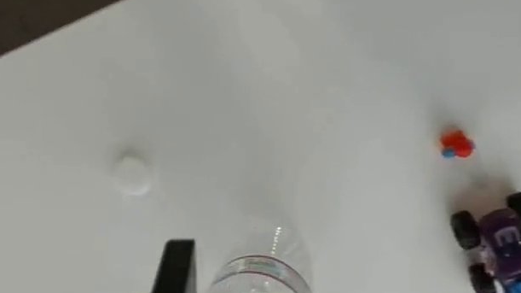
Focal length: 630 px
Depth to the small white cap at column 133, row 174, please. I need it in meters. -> Depth: 0.473 meters.
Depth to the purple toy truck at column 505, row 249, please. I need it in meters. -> Depth: 0.410 meters.
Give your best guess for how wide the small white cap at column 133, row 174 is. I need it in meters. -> 0.032 meters or so.
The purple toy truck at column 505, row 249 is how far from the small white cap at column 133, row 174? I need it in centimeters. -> That's roughly 26.8 centimeters.
